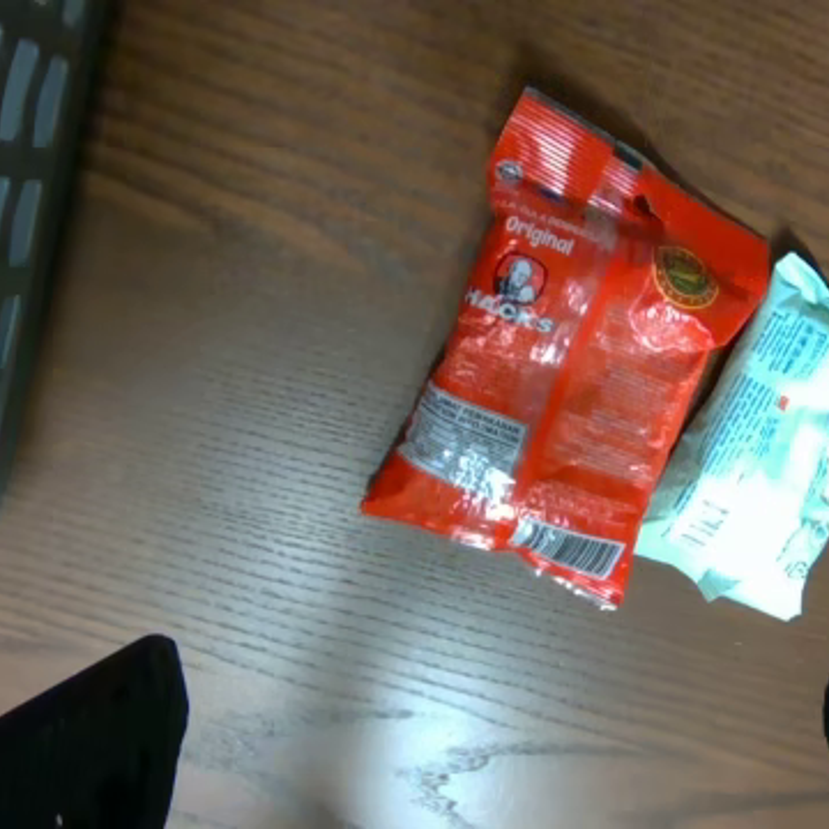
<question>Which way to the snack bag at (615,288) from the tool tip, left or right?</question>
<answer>right</answer>
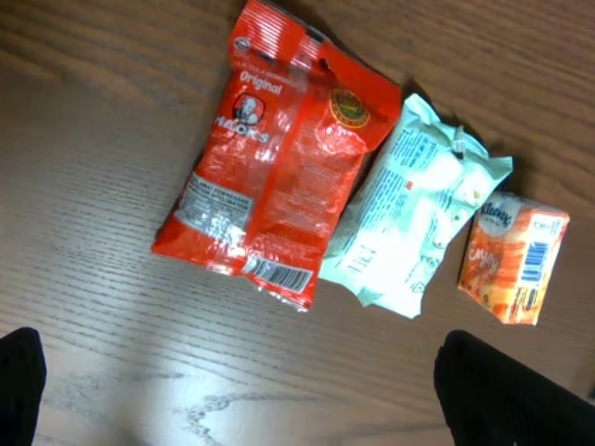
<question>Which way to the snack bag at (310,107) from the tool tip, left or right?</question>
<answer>right</answer>
